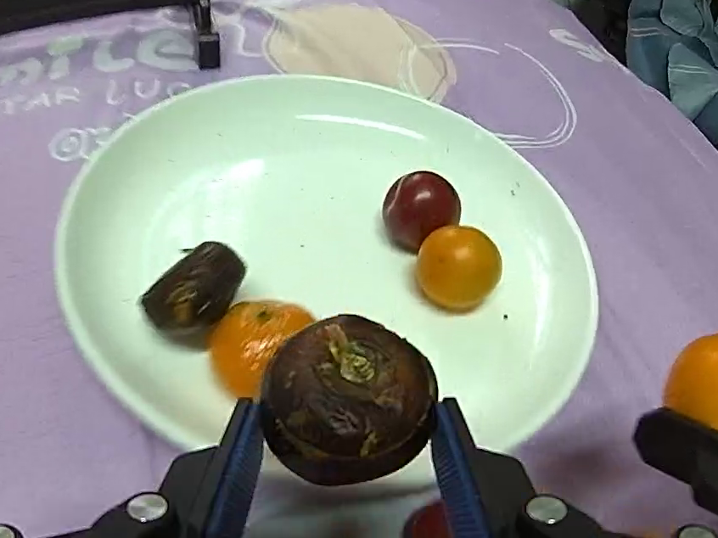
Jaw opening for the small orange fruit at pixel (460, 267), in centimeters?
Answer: 4 cm.
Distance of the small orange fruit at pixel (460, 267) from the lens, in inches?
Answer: 9 in.
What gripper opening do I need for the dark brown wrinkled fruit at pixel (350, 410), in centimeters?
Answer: 4 cm.
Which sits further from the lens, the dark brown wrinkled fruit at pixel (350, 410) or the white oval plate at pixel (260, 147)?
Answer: The white oval plate.
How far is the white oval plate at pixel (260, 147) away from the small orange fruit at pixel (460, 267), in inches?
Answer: 6 in.
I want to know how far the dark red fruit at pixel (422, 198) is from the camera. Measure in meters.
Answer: 0.24 m.
